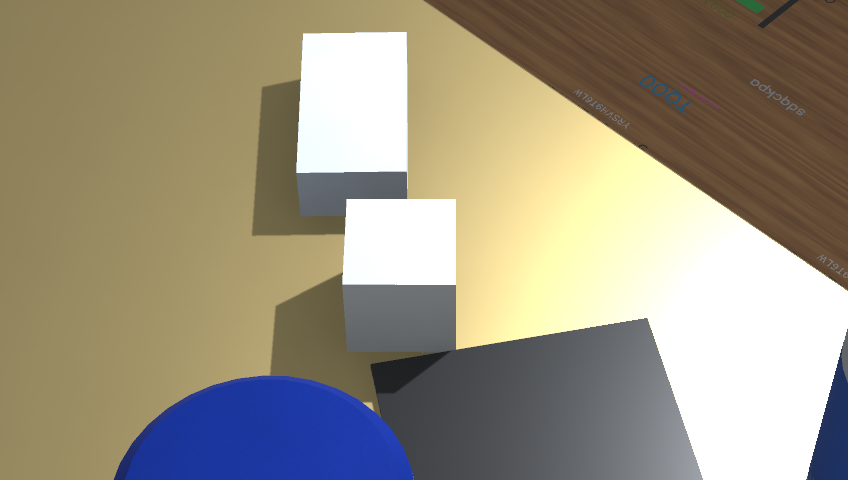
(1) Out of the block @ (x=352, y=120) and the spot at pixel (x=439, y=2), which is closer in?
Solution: Looks like the block @ (x=352, y=120).
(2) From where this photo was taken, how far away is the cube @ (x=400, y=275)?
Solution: 0.58 m from the camera.
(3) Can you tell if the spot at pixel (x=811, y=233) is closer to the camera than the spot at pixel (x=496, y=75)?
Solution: no
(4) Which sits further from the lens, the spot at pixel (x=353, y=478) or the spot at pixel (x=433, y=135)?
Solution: The spot at pixel (x=433, y=135) lies farther out.
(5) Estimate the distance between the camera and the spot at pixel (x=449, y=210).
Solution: About 0.59 m.
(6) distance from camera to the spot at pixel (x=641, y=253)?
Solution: Roughly 0.63 m.
